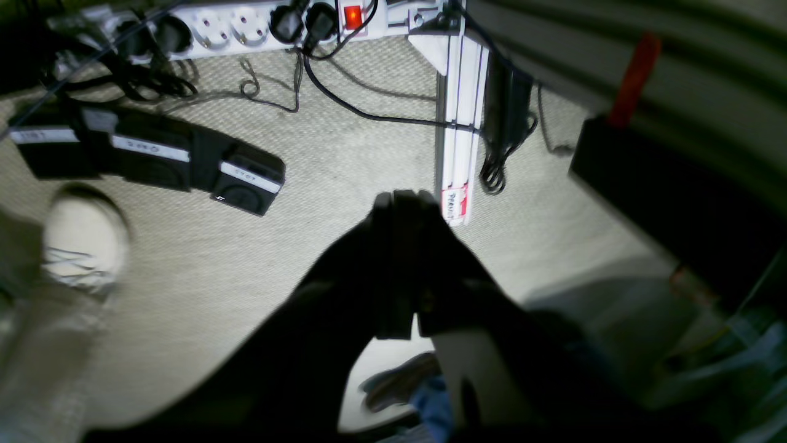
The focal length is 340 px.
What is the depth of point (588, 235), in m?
0.947
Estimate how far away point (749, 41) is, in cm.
13.3
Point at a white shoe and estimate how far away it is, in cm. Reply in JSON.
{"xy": [83, 240], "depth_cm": 54.7}
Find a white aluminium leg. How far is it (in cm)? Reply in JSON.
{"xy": [461, 117], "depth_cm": 58.2}
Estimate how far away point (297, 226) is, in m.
0.681
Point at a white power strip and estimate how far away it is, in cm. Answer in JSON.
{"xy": [246, 24], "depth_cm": 37.6}
